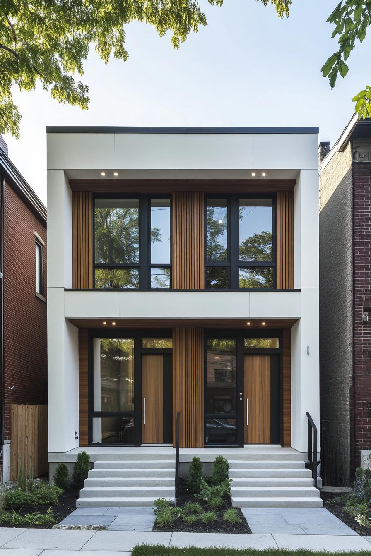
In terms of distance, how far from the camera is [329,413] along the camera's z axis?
10922mm

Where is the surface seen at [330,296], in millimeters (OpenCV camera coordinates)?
(3585, 467, 11375)

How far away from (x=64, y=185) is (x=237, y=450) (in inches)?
261

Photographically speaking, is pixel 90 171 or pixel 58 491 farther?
pixel 90 171

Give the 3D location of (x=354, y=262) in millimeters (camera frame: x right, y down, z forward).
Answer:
(3540, -334, 9633)

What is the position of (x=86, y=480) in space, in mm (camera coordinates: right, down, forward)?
(-1812, 3704, 8391)

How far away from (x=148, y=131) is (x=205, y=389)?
18.7 feet

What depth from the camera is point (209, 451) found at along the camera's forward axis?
9.44m

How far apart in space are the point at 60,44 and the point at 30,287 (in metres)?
5.88

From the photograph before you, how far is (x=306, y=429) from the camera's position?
919 centimetres

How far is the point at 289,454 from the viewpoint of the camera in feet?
29.8

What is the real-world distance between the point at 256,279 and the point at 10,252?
223 inches

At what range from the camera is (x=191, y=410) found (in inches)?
394

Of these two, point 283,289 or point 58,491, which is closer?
point 58,491

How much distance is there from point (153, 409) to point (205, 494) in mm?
2643

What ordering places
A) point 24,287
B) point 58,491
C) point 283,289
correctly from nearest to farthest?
point 58,491 < point 283,289 < point 24,287

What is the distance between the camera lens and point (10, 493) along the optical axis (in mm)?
7484

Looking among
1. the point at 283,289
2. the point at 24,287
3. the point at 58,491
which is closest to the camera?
the point at 58,491

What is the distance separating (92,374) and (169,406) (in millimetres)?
1866

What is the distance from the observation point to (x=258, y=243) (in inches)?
403

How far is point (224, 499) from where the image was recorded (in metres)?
8.10

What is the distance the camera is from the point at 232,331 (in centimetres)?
1034

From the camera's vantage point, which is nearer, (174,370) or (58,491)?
(58,491)
